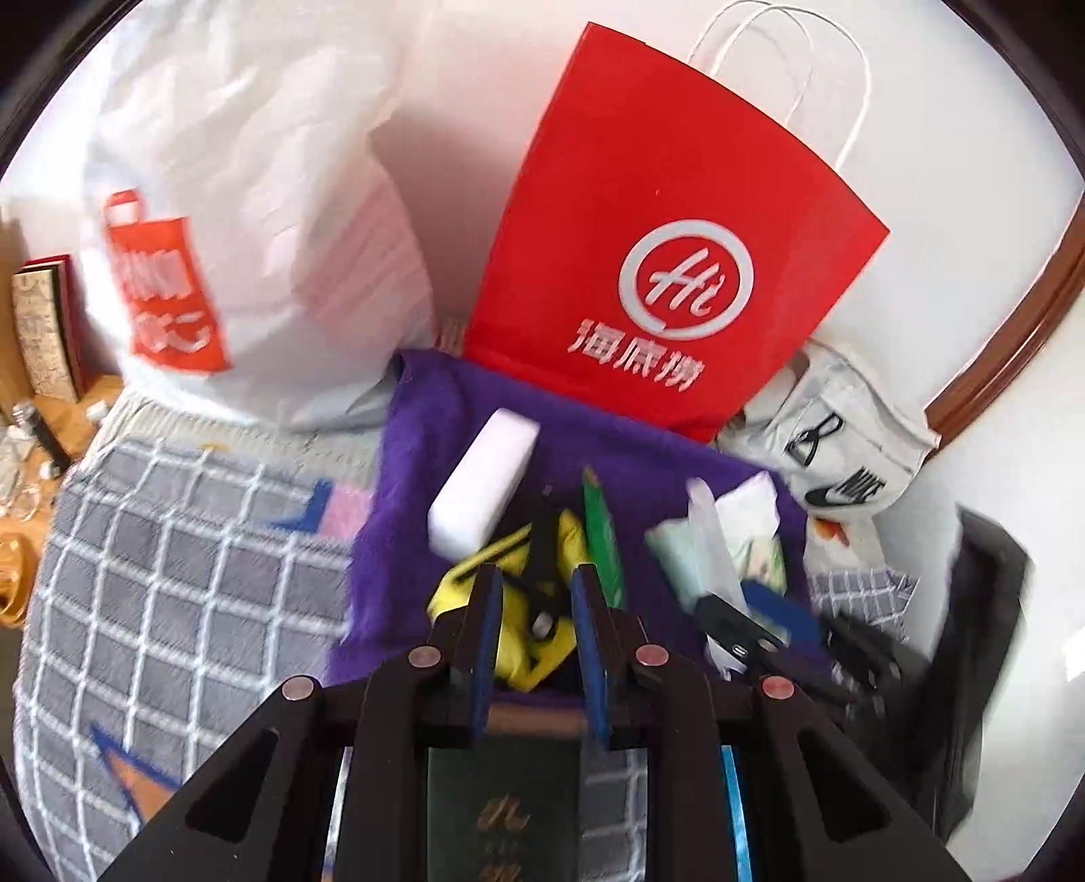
Q1. Looking at the gripper camera image, is the white foam block at (468, 507) narrower than 0.5 in? Answer yes or no.
A1. No.

Q2. Is the red paper bag at (676, 243) closer to the camera or farther from it than the white plastic bag at (254, 271)?
A2. farther

Q3. Compared with the white plastic bag at (254, 271), is the white foam block at (468, 507) on the right or the left in the picture?
A3. right

Q4. Horizontally in the photo, is the path from the white plastic bag at (254, 271) to the red paper bag at (676, 243) to the right or to the left?
A4. right

Q5. Which vertical direction in the image is the white foam block at (468, 507) from the red paper bag at (676, 243)? Answer up or down.
A5. down

